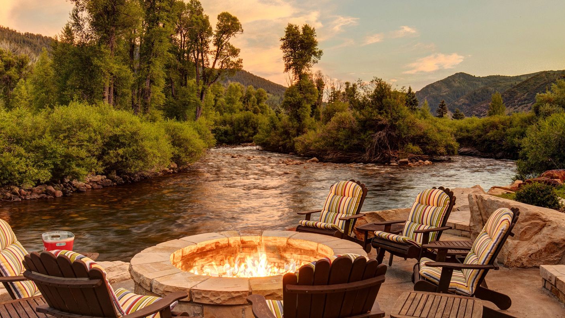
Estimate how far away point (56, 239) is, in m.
4.152
